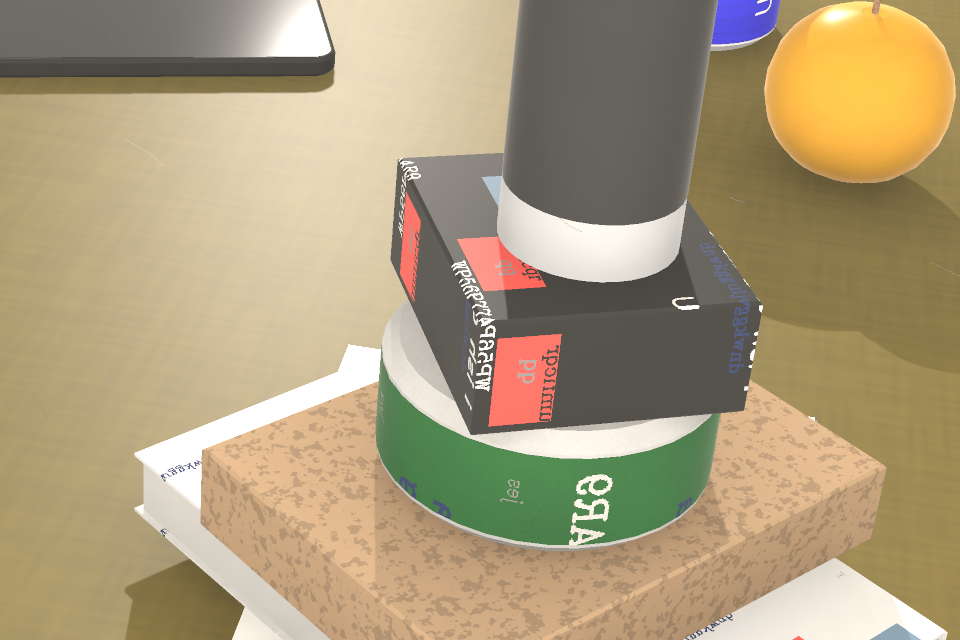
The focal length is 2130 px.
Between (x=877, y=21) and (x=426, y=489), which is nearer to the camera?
(x=426, y=489)

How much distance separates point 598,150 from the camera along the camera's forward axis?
47.0 cm

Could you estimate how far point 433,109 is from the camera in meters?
0.83

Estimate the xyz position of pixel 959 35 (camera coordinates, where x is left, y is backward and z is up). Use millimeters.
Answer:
(-210, -932, 124)

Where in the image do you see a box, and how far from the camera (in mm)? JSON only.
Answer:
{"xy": [559, 327], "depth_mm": 475}

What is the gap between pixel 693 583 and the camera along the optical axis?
0.51 meters

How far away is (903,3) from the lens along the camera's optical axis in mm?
957

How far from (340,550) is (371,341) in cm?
18.5

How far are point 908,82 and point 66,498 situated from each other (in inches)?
13.51

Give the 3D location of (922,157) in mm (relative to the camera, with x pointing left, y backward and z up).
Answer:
(-163, -783, 60)

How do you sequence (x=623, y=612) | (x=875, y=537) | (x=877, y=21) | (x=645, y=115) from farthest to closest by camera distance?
(x=877, y=21) > (x=875, y=537) > (x=623, y=612) > (x=645, y=115)

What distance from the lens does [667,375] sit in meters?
0.49

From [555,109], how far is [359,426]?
0.382 ft

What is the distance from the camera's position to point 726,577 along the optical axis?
20.57 inches

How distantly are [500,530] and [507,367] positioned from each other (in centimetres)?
4.7

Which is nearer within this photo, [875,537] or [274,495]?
[274,495]

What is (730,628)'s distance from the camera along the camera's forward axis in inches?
20.80

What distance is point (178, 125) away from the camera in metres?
0.80
